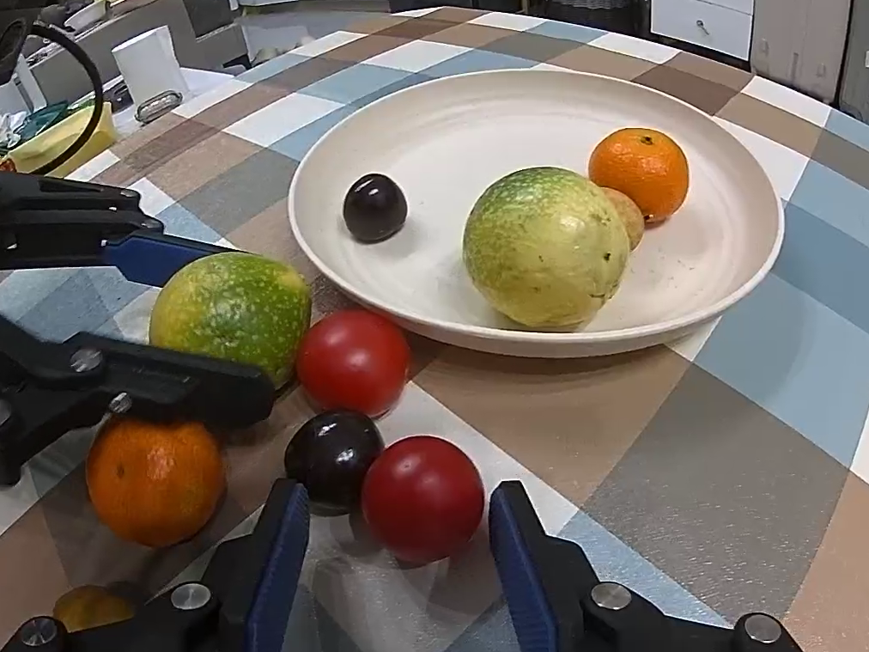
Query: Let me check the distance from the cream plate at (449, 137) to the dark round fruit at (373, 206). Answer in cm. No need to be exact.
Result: 9
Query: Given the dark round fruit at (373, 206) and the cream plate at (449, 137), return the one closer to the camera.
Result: dark round fruit
